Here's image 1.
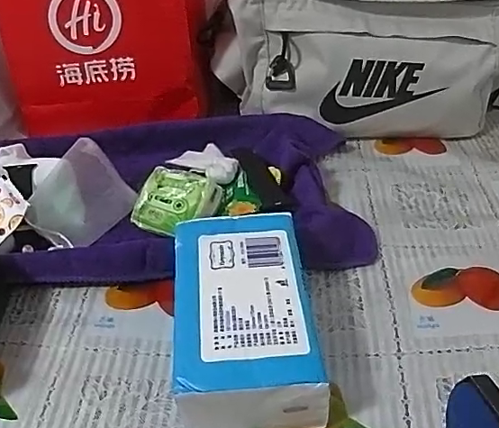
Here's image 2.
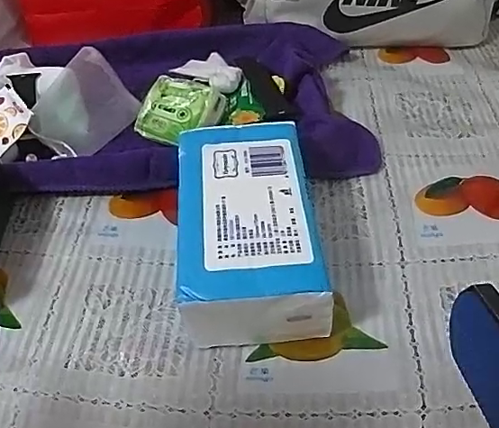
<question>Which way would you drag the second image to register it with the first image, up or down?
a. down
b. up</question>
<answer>a</answer>
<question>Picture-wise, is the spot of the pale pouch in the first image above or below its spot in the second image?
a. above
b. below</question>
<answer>b</answer>
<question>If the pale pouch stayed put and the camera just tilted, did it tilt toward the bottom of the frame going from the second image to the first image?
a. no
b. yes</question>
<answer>a</answer>
